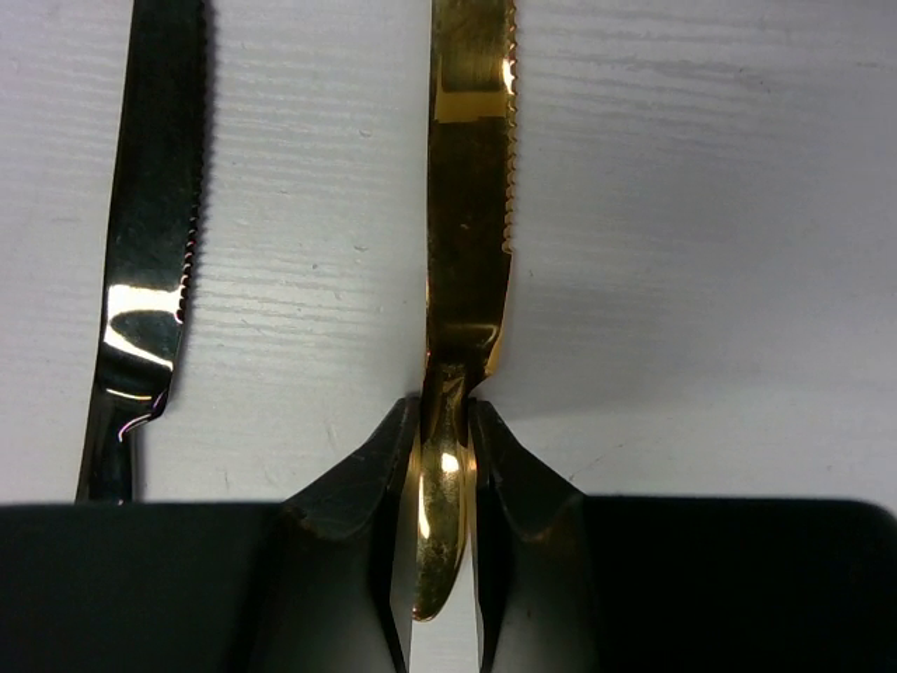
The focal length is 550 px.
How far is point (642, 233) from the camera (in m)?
0.125
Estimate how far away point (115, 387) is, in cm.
14.2
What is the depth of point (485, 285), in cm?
12.8
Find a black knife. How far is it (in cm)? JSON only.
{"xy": [142, 253], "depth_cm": 12.6}
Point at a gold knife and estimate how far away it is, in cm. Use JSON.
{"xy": [470, 212], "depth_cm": 12.0}
